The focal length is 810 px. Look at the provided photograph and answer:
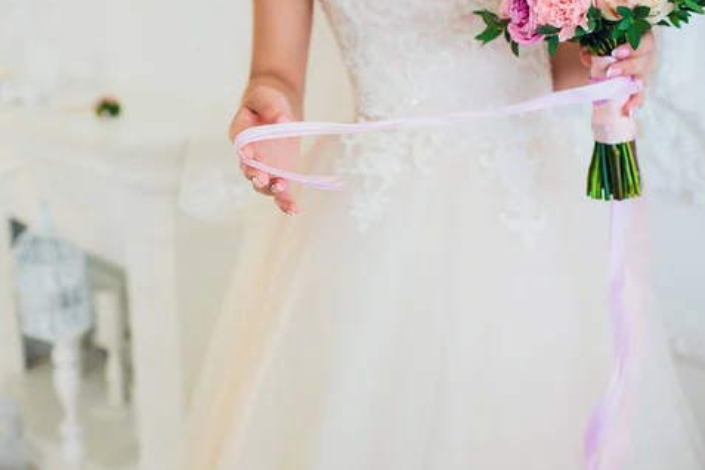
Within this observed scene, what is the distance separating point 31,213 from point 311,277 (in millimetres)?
1447

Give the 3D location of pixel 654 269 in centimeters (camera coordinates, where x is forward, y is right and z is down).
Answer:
(114, 42, 5)

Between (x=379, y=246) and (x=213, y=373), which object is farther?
(x=213, y=373)

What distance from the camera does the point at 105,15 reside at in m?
2.00

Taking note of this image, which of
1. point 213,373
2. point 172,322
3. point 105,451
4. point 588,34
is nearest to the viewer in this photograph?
point 588,34

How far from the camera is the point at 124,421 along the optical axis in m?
2.08

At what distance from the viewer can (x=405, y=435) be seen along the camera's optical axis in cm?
90

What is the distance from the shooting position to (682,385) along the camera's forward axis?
3.86 ft

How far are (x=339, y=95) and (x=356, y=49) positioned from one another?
1.27 feet

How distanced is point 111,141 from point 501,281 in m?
0.91

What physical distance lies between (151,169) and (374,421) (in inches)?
32.3

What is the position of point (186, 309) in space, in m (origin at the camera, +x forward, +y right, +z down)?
(1.64, -0.34, 0.15)

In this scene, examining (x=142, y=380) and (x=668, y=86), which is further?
(x=142, y=380)

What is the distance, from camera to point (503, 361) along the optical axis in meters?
0.90

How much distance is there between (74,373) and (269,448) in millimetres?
932

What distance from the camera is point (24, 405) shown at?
2.22 meters

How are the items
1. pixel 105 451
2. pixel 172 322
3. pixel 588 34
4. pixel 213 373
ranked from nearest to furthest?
pixel 588 34 → pixel 213 373 → pixel 172 322 → pixel 105 451

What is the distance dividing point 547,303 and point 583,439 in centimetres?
15

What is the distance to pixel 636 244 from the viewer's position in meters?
0.90

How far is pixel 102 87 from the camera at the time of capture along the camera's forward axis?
2.04 meters

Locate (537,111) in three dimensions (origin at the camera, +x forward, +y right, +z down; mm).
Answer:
(967, 220, -147)

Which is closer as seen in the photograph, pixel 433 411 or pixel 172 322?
pixel 433 411

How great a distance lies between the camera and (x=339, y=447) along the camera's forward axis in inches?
35.8
